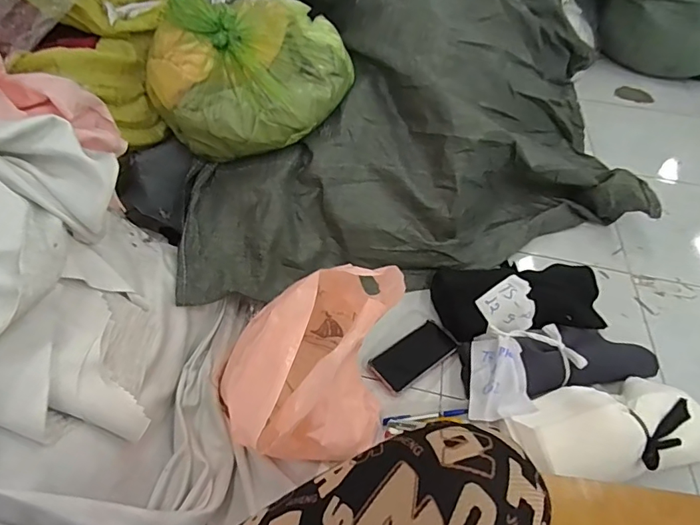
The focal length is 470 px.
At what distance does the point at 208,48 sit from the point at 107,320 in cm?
47.9

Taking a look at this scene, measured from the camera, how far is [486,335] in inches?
34.56

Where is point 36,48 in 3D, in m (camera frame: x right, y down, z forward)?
(-0.484, -0.330, 0.691)

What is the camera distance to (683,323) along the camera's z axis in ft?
3.401

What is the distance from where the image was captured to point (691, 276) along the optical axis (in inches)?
43.37

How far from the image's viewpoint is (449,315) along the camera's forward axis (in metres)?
0.915

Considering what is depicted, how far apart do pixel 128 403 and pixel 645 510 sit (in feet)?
1.974

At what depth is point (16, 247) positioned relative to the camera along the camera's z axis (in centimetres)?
48.2

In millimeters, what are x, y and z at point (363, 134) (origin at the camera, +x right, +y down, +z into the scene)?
(24, -251, 923)

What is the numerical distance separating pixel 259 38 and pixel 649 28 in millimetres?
1564

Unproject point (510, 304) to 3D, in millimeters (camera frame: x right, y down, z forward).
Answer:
(293, 77, 886)

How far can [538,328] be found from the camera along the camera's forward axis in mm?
883

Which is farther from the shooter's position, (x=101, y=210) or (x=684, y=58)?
(x=684, y=58)

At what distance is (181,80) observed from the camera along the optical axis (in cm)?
77.4

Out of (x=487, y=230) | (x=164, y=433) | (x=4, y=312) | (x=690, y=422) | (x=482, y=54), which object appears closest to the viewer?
(x=4, y=312)

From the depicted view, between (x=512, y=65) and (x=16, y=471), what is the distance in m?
1.115

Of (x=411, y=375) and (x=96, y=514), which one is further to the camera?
(x=411, y=375)

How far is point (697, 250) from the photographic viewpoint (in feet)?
3.779

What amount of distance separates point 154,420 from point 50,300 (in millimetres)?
231

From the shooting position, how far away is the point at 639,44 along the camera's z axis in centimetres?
177.1

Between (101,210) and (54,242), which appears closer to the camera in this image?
(54,242)

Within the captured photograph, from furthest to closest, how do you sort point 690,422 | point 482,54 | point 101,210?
point 482,54, point 690,422, point 101,210

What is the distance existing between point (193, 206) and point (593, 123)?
1.486m
